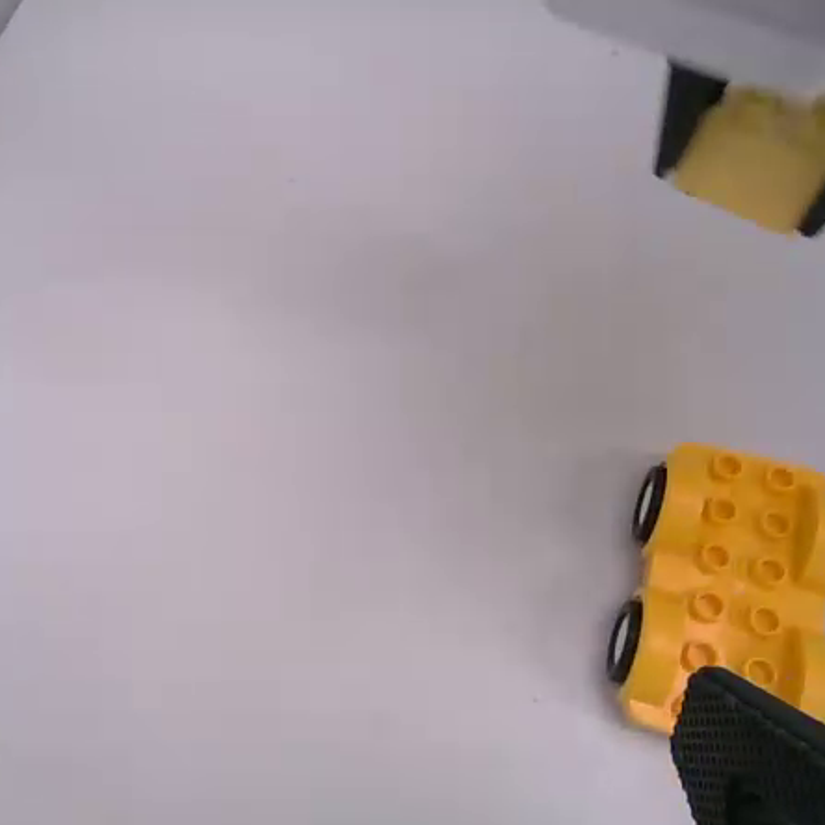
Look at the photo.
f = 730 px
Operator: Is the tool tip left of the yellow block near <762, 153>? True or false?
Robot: true
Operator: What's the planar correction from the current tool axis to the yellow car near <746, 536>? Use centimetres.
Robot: In the gripper's own frame, pointing the fingers straight at the yellow car near <746, 536> calls for a shift of 13.4 centimetres right and 5.4 centimetres down.
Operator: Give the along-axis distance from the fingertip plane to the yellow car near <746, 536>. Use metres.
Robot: Approximately 0.125 metres.
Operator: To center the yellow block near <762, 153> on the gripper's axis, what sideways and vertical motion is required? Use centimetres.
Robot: It's 10.3 centimetres right and 6.1 centimetres up in the gripper's frame.
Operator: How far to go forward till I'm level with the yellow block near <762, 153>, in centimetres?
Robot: Looks like 11.4 centimetres.
